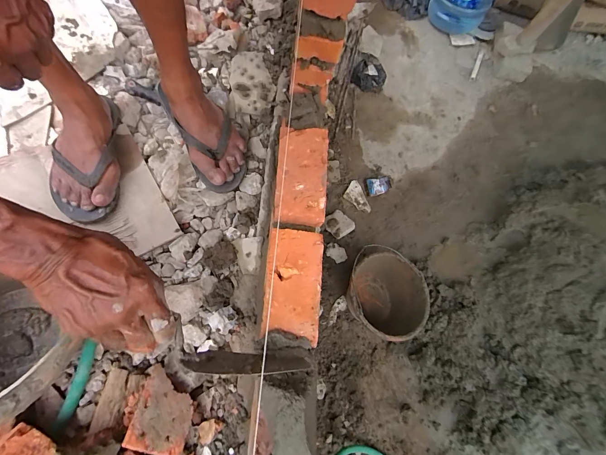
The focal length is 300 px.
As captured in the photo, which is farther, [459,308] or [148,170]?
[459,308]

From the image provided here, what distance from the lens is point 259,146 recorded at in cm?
64.3

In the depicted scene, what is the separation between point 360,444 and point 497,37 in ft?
5.975

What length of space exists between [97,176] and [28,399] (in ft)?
1.134

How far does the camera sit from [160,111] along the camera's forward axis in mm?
637

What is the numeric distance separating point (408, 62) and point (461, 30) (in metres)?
0.336

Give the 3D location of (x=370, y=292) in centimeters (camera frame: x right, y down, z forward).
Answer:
(22.7, 21.6, 99.5)

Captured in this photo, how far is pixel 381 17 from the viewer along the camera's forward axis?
4.789ft

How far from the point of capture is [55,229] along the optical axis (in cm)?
25.0

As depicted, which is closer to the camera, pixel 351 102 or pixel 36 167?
pixel 36 167

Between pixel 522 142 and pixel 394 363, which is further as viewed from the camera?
pixel 522 142

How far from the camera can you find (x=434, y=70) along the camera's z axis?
136.7cm

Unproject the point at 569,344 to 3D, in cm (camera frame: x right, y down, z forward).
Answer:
(77.8, 34.2, 86.8)

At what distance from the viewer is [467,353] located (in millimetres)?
910

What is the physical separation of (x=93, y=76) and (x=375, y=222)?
0.894 m

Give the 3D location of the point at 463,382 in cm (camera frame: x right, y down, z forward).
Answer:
(47.2, 45.7, 87.5)

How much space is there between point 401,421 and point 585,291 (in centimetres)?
71.2

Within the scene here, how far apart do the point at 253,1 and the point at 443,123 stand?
90.1 cm

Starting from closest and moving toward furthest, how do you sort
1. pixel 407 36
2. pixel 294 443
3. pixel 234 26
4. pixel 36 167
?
pixel 294 443
pixel 36 167
pixel 234 26
pixel 407 36

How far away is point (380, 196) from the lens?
3.666ft

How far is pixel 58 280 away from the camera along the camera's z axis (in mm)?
249

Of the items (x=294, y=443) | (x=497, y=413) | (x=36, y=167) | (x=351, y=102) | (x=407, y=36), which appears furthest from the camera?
(x=407, y=36)

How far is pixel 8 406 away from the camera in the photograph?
0.942ft
